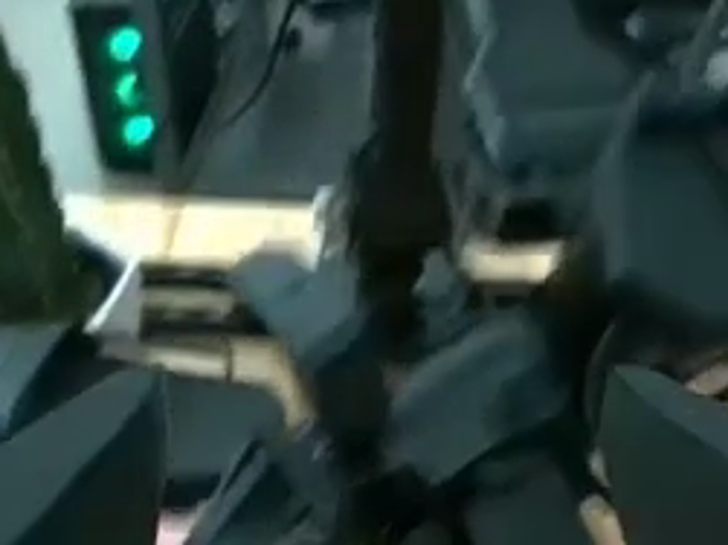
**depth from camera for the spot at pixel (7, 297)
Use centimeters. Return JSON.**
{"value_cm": 61.2}

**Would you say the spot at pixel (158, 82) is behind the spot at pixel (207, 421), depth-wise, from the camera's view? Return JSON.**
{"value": true}

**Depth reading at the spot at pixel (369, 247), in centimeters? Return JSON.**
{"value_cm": 73.9}

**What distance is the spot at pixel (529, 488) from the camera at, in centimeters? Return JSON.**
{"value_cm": 26.1}

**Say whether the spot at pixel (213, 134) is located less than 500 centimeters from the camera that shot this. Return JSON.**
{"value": true}

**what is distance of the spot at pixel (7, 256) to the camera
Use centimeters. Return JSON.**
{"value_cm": 59.1}

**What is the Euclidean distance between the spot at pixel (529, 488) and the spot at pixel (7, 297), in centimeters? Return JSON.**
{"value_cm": 45.2}

